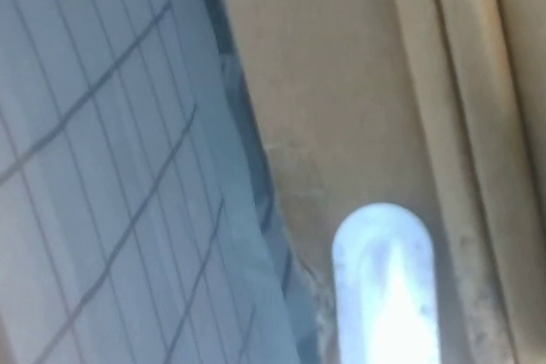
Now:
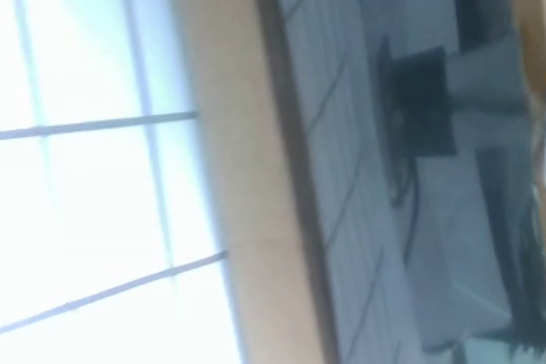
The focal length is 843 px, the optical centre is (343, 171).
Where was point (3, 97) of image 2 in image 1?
out of view
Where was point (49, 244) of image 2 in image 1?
out of view
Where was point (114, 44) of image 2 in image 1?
out of view
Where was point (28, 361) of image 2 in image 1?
out of view
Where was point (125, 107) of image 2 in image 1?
out of view
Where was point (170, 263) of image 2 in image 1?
out of view
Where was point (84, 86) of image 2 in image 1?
out of view
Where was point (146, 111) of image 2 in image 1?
out of view
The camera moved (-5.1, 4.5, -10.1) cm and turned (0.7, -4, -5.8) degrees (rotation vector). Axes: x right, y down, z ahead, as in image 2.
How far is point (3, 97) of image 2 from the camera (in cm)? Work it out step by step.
Match in image 1: out of view, so can't triangulate
Depth ≈ 22.0 cm
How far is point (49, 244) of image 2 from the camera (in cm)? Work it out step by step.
Match in image 1: out of view, so can't triangulate
Depth ≈ 23.0 cm
